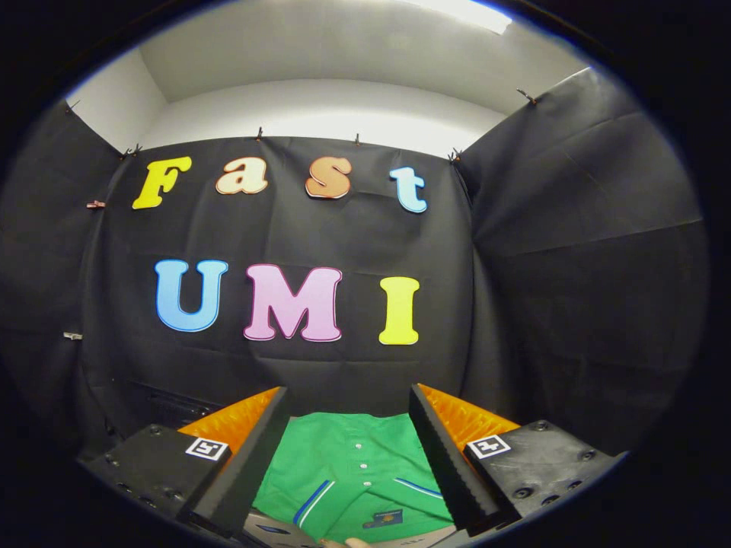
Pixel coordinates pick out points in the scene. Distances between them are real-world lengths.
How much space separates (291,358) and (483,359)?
2.398ft

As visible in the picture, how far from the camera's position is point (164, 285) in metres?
0.745

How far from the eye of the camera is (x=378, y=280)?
0.957 meters

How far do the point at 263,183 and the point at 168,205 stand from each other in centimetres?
45.9

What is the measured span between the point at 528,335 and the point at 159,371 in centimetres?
139.1

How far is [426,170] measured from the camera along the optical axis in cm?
114.4

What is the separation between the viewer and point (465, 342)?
3.123 ft

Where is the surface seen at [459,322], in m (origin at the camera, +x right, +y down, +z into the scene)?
(0.392, 0.226, 0.967)

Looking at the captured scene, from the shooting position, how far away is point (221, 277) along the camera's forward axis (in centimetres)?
81.8

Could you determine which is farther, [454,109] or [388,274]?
[454,109]

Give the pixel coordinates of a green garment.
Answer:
(354, 472)

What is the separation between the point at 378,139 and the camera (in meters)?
1.190

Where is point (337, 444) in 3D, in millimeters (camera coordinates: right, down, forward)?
(-37, 286, 281)

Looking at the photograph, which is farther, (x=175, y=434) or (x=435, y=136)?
(x=435, y=136)

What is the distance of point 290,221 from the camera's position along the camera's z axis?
3.052 feet

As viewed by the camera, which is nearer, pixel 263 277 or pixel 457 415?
pixel 457 415

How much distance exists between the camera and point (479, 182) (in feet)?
3.322

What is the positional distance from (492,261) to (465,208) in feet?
1.147
